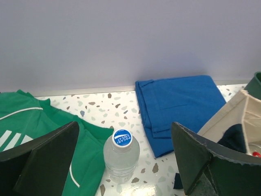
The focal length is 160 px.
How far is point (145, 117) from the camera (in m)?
0.457
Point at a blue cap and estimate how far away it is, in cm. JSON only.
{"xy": [122, 138], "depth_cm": 22.3}
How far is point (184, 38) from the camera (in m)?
0.438
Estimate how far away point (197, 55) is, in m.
0.493
